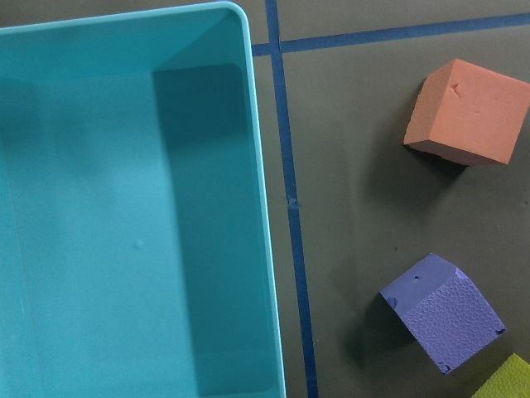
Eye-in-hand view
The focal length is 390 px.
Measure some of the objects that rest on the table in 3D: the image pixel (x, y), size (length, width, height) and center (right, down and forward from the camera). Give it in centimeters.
purple foam block: [446, 313]; [6.4, 6.0, 6.0]; [14.5, 9.1, 32.5] cm

